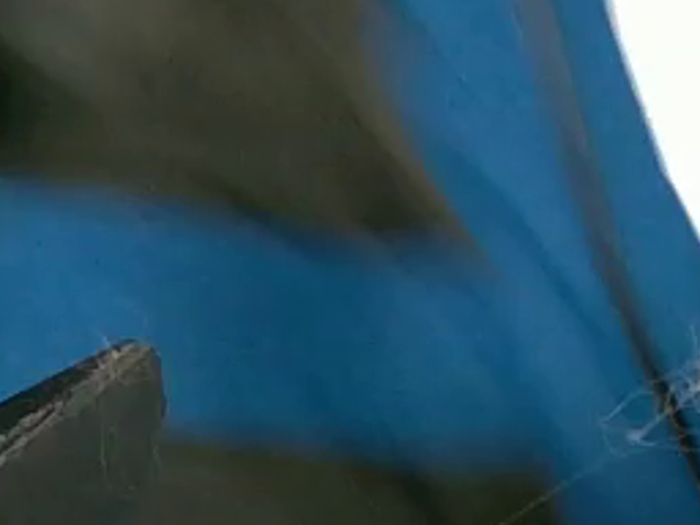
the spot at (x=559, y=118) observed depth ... 24 centimetres
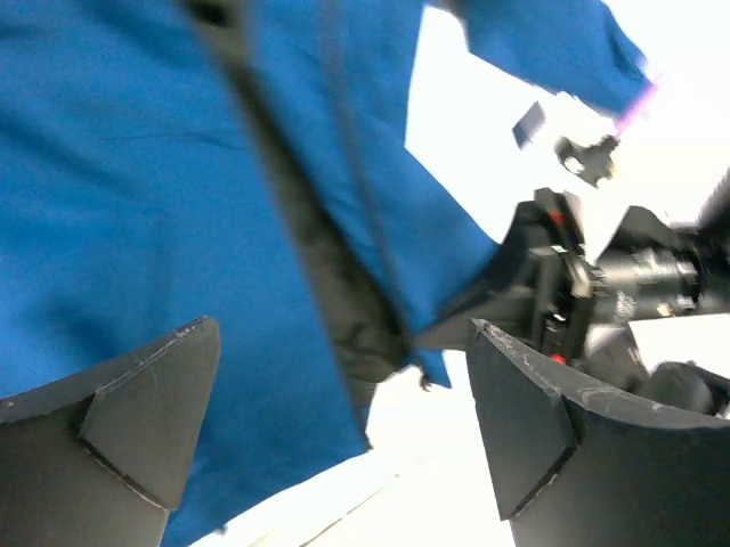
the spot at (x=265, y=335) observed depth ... 35 centimetres
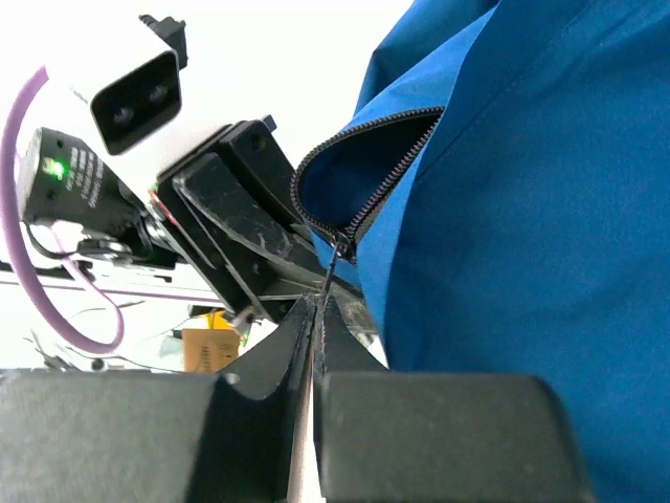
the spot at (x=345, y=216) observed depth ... 18 centimetres
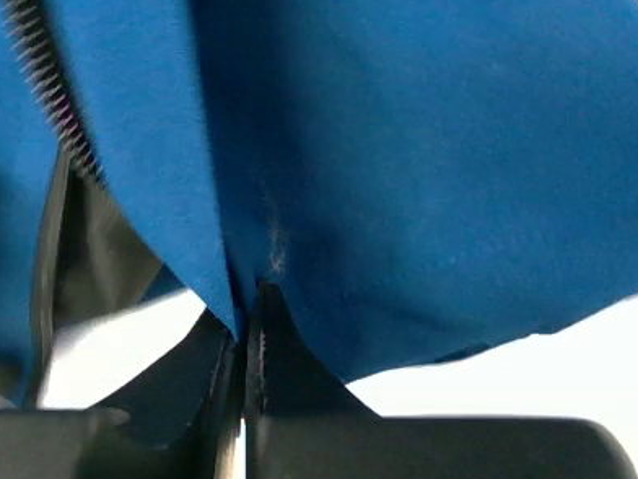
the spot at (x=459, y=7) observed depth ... 16 centimetres
